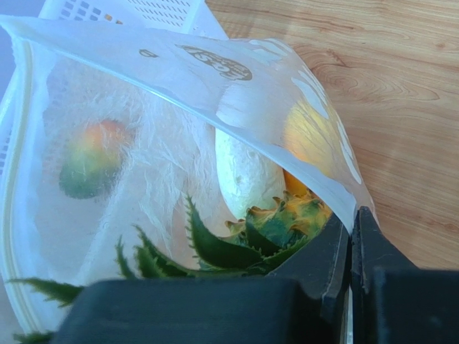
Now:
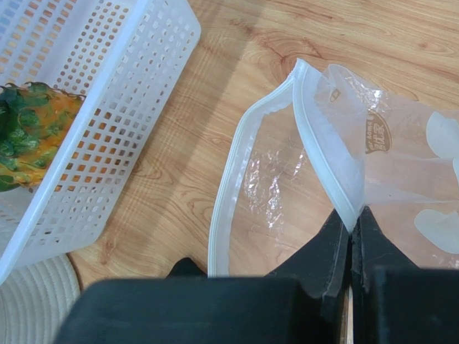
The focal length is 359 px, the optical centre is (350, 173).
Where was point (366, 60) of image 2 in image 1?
[387, 65]
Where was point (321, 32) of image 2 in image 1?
[343, 42]
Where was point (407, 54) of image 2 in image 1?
[425, 55]
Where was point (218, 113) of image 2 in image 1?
hidden
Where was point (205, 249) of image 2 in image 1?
hidden
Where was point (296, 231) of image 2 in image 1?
hidden
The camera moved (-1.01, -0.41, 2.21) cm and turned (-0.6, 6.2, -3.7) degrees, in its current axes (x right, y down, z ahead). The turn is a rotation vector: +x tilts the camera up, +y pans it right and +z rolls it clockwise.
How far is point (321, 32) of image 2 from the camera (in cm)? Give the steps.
In image 1: (343, 42)
Lens distortion: small
Without the rotation = (343, 42) rotated by (0.6, -6.2, 3.7) degrees = (313, 35)
Shift in x = 313 - 321 = -8 px, too small to triangulate
Estimated depth ≈ 37.0 cm
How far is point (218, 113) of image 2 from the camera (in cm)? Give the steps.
In image 1: hidden, so can't triangulate
Estimated depth ≈ 38.5 cm
